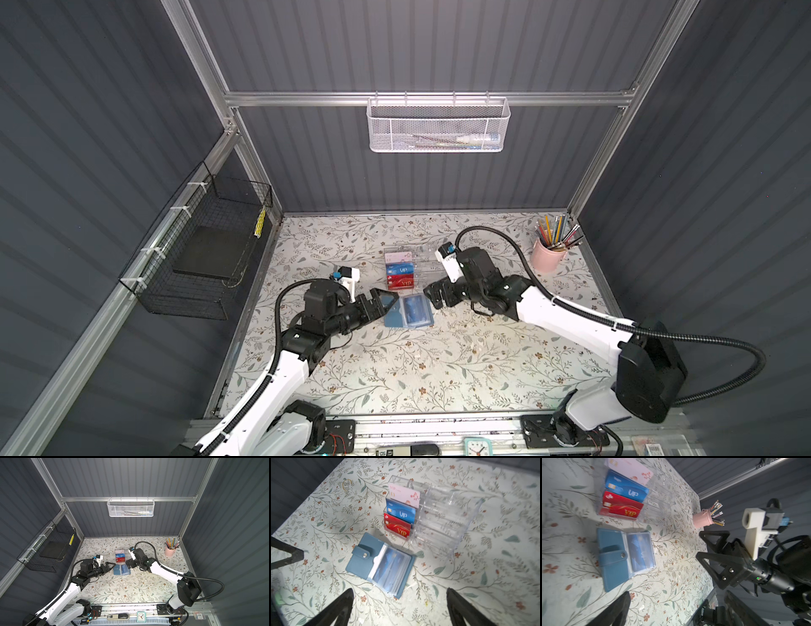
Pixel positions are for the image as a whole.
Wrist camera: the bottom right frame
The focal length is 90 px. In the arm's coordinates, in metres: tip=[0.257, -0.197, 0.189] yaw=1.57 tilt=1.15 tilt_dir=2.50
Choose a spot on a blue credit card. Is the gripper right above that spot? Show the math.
Blue credit card: at (638, 552)
Spot straight below the gripper: (614, 589)
Offset right in the picture ≈ 0.046 m
Offset up in the picture ≈ 0.076 m
Picture right, in the arm's axes = (cos(yaw), sin(yaw)) = (cos(1.57), sin(1.57)) = (0.001, 1.000)
Picture up, in the arm's axes = (-sin(yaw), cos(yaw)) = (-1.000, 0.001)
Move = offset right · picture right + offset up · picture up = 0.046 · (0.001, 1.000) + 0.076 · (-1.000, 0.001) = (-0.076, 0.046) m
Target = tip + move = (0.257, -0.197) + (-0.076, 0.046) = (0.181, -0.151) m
Length of the move = √((-0.076)² + 0.046²) = 0.089 m
Lined up (within 0.02 m)? 0.089 ≥ 0.02, so no
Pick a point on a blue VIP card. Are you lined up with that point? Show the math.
Blue VIP card: at (626, 487)
Spot straight below the gripper: (614, 589)
Offset right in the picture ≈ -0.026 m (measured parallel to the ground, though from here the point appears right of the landing spot)
Offset up in the picture ≈ 0.188 m
Picture right, in the arm's axes = (cos(yaw), sin(yaw)) = (cos(1.57), sin(1.57)) = (0.001, 1.000)
Picture up, in the arm's axes = (-sin(yaw), cos(yaw)) = (-1.000, 0.001)
Move = offset right · picture right + offset up · picture up = -0.026 · (0.001, 1.000) + 0.188 · (-1.000, 0.001) = (-0.188, -0.026) m
Target = tip + move = (0.257, -0.197) + (-0.188, -0.026) = (0.069, -0.223) m
Length of the move = √((-0.188)² + (-0.026)²) = 0.190 m
Lined up (within 0.02 m)? 0.190 ≥ 0.02, so no
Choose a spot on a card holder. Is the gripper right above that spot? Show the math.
Card holder: at (611, 558)
Spot straight below the gripper: (614, 589)
Offset right in the picture ≈ -0.021 m
Offset up in the picture ≈ 0.048 m
Picture right, in the arm's axes = (cos(yaw), sin(yaw)) = (cos(1.57), sin(1.57)) = (0.001, 1.000)
Picture up, in the arm's axes = (-sin(yaw), cos(yaw)) = (-1.000, 0.001)
Move = offset right · picture right + offset up · picture up = -0.021 · (0.001, 1.000) + 0.048 · (-1.000, 0.001) = (-0.048, -0.021) m
Target = tip + move = (0.257, -0.197) + (-0.048, -0.021) = (0.209, -0.218) m
Length of the move = √((-0.048)² + (-0.021)²) = 0.052 m
Lined up (within 0.02 m)? 0.052 ≥ 0.02, so no
